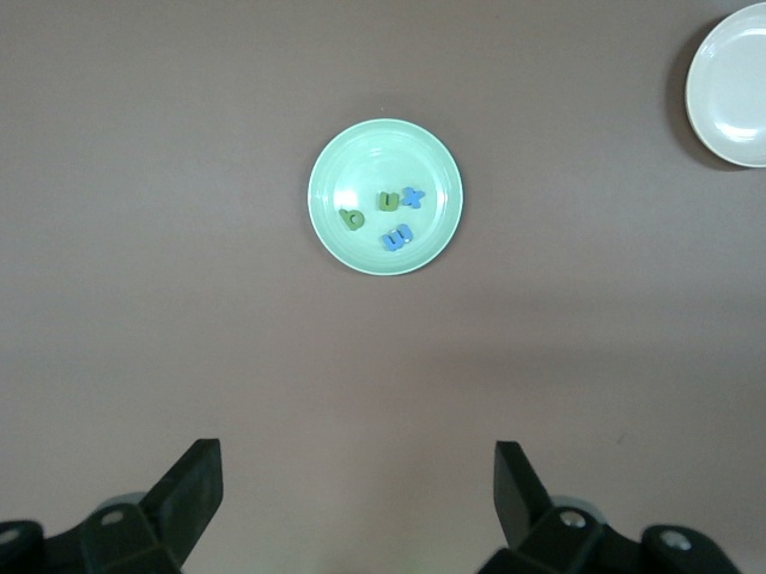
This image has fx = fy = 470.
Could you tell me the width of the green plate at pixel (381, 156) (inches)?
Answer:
~7.8 in
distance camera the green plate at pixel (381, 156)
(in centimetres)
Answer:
~61.1 cm
